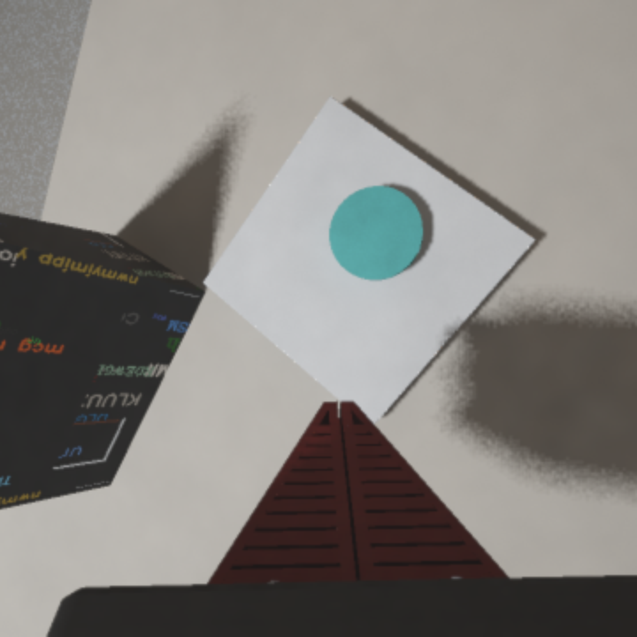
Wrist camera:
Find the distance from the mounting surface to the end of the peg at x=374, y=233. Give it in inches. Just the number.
0.4

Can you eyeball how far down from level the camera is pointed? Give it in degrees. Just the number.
75

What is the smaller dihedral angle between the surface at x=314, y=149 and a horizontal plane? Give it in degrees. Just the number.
0

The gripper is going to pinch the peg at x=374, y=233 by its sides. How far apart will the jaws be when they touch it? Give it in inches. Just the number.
1.8

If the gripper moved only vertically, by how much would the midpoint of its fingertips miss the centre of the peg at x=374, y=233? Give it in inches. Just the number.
2.7

